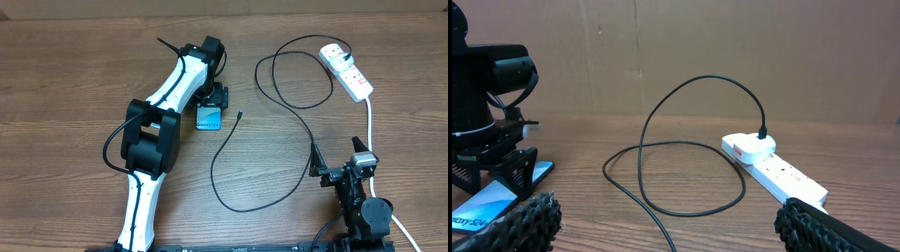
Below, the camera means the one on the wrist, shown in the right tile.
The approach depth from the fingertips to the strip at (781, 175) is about 21.9 centimeters.
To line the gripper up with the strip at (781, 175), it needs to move 16.7 centimeters right.
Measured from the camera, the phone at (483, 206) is 33.1 centimeters away.
